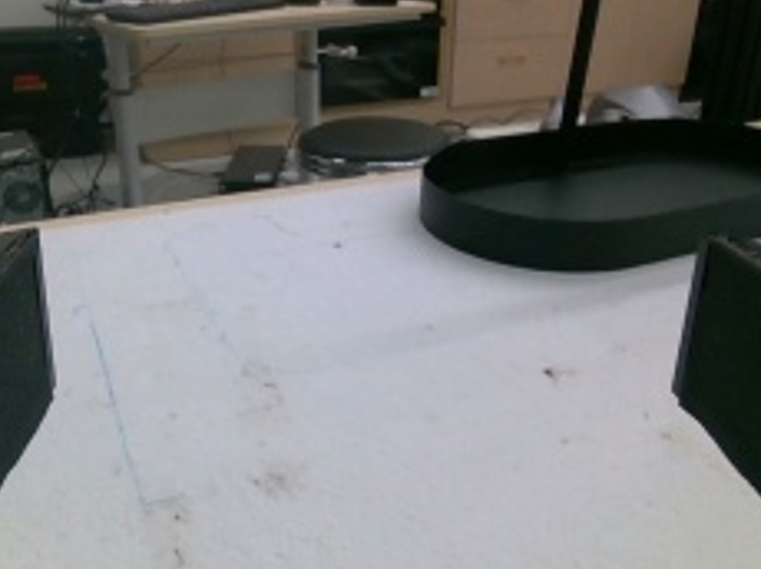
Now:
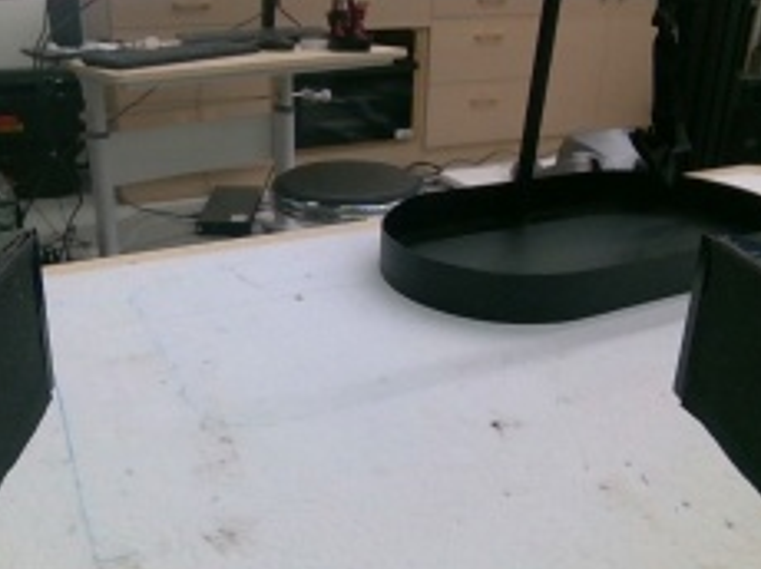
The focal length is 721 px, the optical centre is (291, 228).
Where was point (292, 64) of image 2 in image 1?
[320, 18]
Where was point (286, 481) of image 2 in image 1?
[333, 426]
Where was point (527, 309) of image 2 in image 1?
[576, 257]
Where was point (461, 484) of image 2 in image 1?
[516, 431]
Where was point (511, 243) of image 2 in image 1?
[554, 192]
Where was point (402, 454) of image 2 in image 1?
[452, 401]
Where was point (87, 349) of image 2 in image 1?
[124, 295]
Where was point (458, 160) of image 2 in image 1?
[484, 119]
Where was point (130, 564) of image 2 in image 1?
[177, 506]
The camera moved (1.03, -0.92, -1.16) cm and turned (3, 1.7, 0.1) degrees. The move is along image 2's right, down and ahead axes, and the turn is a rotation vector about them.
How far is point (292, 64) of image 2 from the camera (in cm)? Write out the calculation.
Same point in image 1: (320, 18)
Lens distortion: small
Without the rotation = (320, 18) rotated by (-3, -1.7, -0.1) degrees = (298, 58)
Shift in x = 298 - 292 = 6 px, too small to triangulate
Estimated depth ≈ 162.5 cm
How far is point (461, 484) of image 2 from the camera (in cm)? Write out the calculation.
Same point in image 1: (516, 431)
Lens distortion: small
Without the rotation = (516, 431) rotated by (-3, -1.7, -0.1) degrees = (497, 470)
Shift in x = 497 - 461 = 36 px
Pixels from centre = 497 - 291 = 206 px
Depth = (focal length * move right - pixels from centre * move ahead) / shift = (721 * 1.03 - 206 * (-1.16)) / 36 = (742.63 - (-238.96)) / 36 = 981.59 / 36 = 27.3 cm
